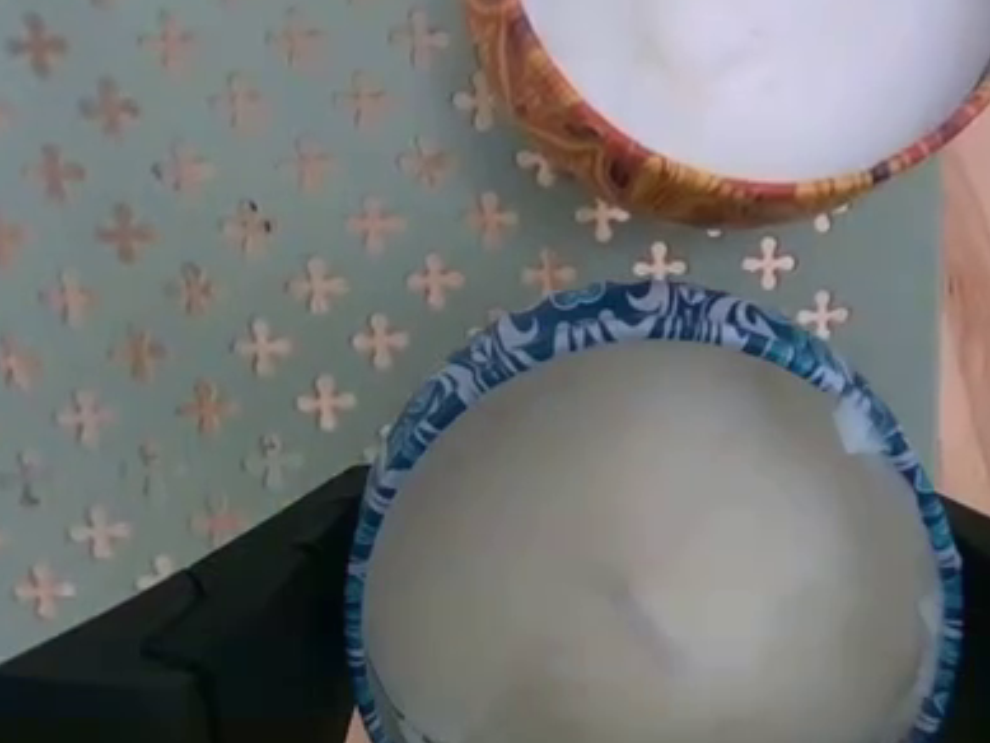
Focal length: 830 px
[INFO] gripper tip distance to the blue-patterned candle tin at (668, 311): 42 millimetres
